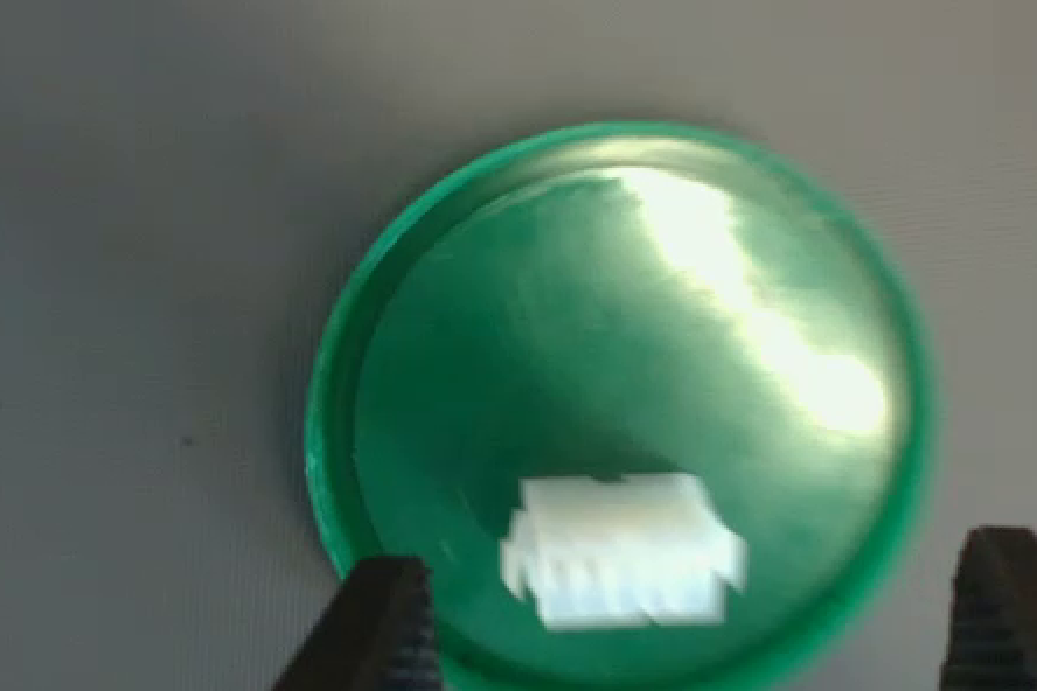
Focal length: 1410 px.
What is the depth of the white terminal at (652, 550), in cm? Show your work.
Real size ≈ 3.6 cm
Edge pixels: (500, 557), (745, 547)
Size in the image = √((745 − 500)² + (557 − 547)²) = 245 px
Distance from the camera = focal length × real size / size in the image = 1410 × 3.6 / 245 = 20.7 cm
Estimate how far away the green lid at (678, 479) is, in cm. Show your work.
Real size ≈ 8.9 cm
Edge pixels: (410, 205), (830, 634)
Size in the image = √((830 − 410)² + (634 − 205)²) = 600 px
Distance from the camera = focal length × real size / size in the image = 1410 × 8.9 / 600 = 20.9 cm
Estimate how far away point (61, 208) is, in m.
0.192
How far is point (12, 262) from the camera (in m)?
0.193
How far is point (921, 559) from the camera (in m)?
0.215
